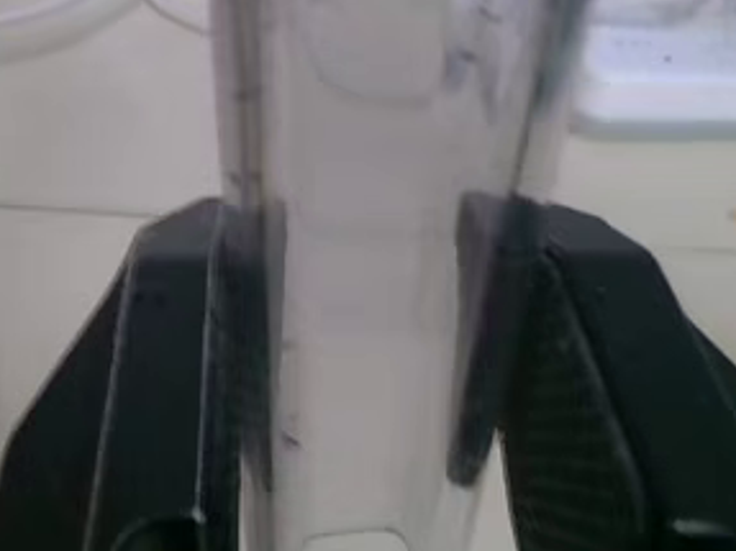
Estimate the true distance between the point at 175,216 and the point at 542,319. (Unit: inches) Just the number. 1.1
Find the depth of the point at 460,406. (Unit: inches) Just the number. 2.9
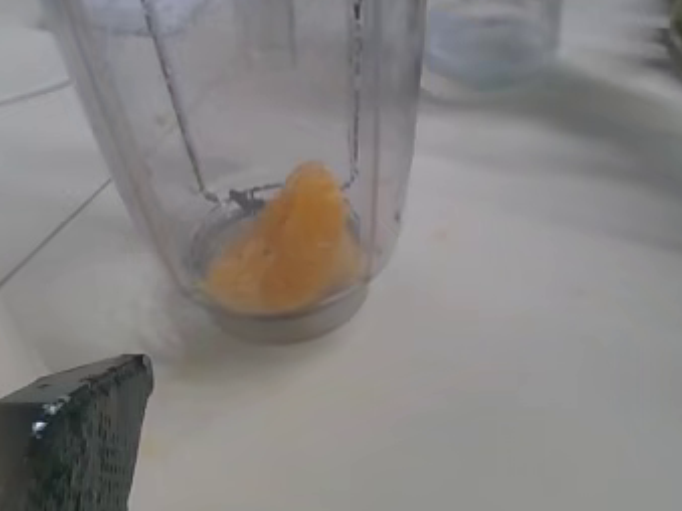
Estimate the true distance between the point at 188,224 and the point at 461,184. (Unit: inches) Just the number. 6.6
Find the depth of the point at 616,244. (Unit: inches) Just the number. 13.8
